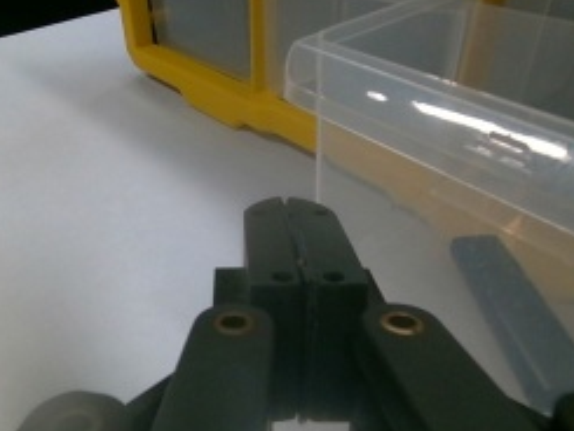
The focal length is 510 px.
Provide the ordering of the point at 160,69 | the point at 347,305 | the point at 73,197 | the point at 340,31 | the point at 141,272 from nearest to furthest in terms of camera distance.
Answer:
1. the point at 347,305
2. the point at 340,31
3. the point at 141,272
4. the point at 73,197
5. the point at 160,69

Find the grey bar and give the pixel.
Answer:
(523, 317)

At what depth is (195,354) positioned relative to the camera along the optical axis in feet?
0.21

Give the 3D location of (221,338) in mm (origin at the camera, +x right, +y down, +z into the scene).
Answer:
(-9, 16, 68)

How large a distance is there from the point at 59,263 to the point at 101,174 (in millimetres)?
70

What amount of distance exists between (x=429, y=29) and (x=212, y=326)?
0.425 feet

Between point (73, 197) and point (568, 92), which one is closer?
point (568, 92)

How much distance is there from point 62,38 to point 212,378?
1.554 feet

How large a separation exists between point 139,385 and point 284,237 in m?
0.10

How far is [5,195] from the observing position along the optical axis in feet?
0.82

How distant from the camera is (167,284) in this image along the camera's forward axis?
0.661ft

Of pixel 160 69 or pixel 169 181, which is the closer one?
pixel 169 181

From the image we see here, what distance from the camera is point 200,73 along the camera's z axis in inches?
12.36

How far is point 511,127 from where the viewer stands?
9.5cm

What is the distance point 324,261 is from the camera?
0.09 m

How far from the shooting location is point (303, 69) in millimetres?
125

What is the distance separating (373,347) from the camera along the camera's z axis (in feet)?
0.23

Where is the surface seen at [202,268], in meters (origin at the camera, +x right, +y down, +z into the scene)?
(-0.035, 0.022, 0.209)
